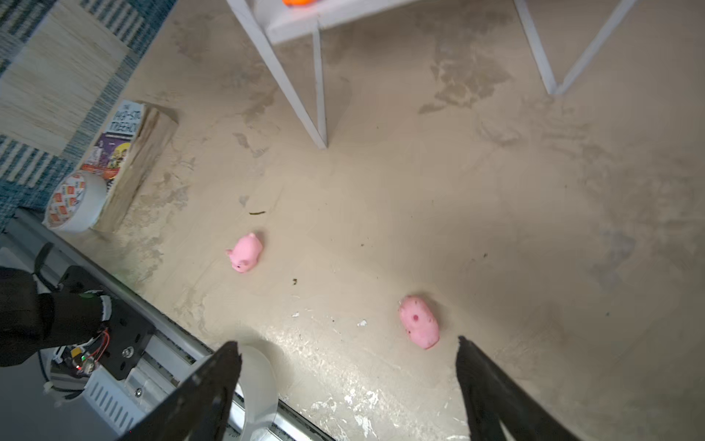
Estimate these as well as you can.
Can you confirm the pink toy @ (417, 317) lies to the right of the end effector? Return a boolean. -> True
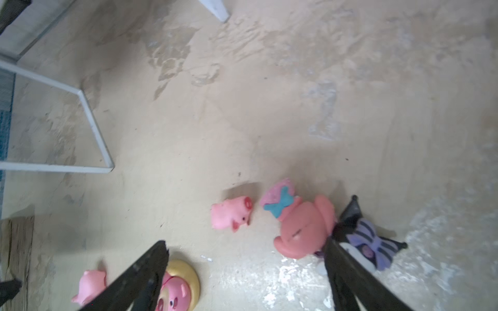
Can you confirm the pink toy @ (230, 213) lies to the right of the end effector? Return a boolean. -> False
